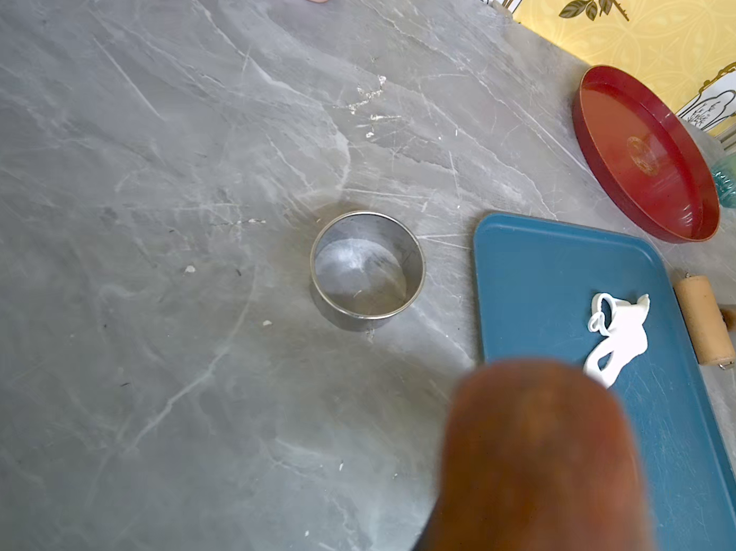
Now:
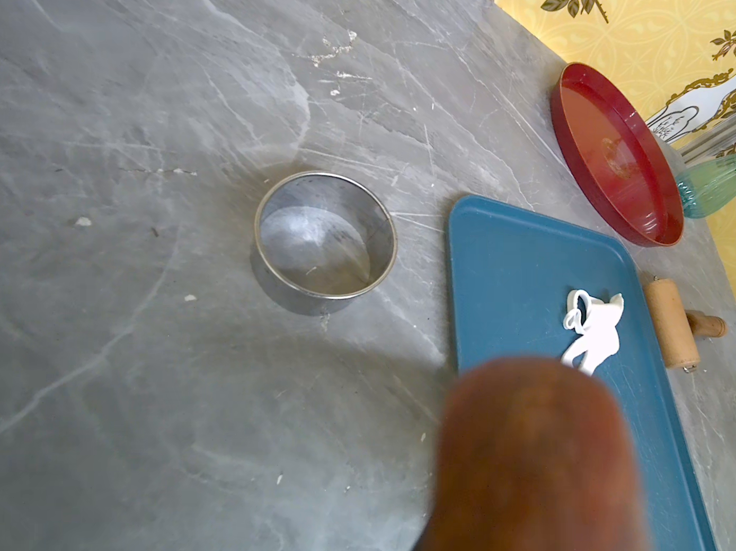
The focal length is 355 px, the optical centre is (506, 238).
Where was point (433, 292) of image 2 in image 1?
[462, 305]
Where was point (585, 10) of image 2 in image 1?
[604, 11]
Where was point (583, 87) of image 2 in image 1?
[608, 88]
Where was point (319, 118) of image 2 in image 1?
[357, 160]
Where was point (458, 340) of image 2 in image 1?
[486, 347]
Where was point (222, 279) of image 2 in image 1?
[289, 306]
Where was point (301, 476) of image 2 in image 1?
[358, 464]
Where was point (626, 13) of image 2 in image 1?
[646, 8]
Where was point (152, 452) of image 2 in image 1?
[248, 444]
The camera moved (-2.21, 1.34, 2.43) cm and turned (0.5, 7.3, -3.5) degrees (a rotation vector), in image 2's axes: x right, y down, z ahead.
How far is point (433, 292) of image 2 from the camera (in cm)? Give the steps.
In image 1: (462, 305)
Lens distortion: small
Corrected for the turn = (462, 305) rotated by (-0.5, -7.3, 3.5) degrees = (411, 306)
Disparity in x = 411 - 433 = -22 px
Pixels from centre = 411 - 506 = -95 px
Depth = (focal length · move right - pixels from centre · move ahead) / disparity = (355 · (-2.21) - (-95) · 2.43) / (-22) = (-784.55 - (-230.85)) / (-22) = -553.7 / (-22) = 25.2 cm
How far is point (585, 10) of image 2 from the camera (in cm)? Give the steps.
In image 1: (604, 11)
Lens distortion: small, but non-square pixels can throw off triangulation
Depth by eye ≈ 57.2 cm
